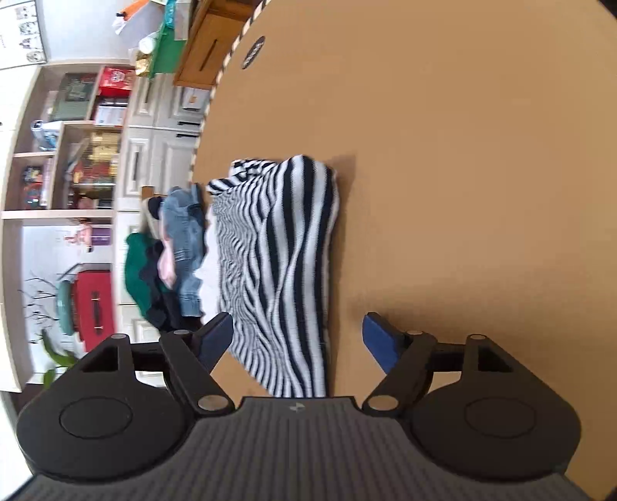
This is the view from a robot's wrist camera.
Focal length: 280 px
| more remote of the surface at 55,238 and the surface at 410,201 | The surface at 55,238. |
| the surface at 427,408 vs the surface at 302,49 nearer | The surface at 427,408. |
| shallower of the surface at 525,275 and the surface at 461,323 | The surface at 525,275. |
